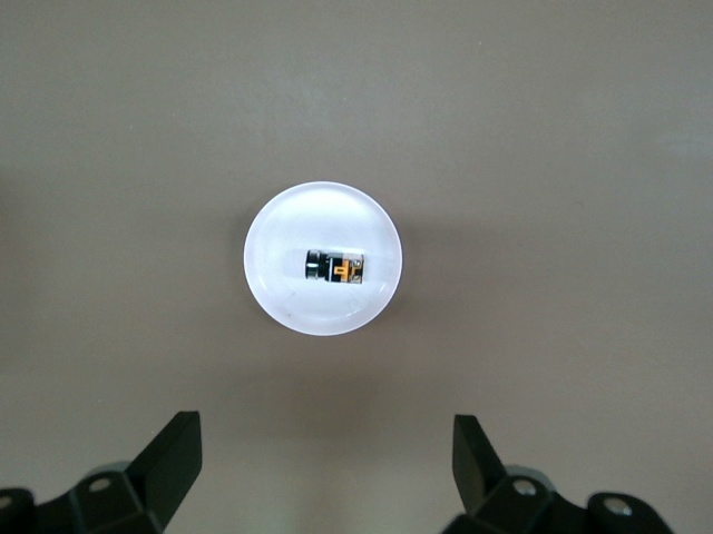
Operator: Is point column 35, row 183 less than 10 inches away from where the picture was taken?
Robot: Nope.
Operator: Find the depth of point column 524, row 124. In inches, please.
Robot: 19.6 inches.
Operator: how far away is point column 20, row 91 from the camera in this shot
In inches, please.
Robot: 18.3 inches.
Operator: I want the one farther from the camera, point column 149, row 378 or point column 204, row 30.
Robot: Point column 149, row 378.
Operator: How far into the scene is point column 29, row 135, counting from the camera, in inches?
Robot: 18.7 inches.
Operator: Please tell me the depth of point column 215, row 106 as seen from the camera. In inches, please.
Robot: 18.8 inches.
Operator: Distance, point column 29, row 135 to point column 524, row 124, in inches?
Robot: 22.0 inches.
